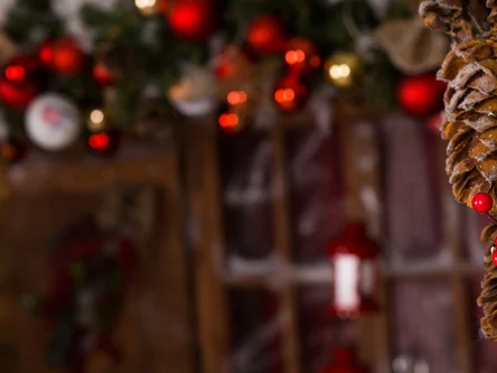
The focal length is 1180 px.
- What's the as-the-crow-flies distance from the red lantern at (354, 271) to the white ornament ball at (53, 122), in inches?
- Just about 18.2 in.
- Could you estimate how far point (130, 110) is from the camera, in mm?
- 1616 mm.
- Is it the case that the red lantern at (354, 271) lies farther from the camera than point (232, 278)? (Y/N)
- N
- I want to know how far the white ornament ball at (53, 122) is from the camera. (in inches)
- Roughly 64.1 in.
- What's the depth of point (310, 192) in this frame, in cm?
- It's roughly 181.2 cm from the lens.
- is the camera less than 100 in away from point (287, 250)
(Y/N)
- Y
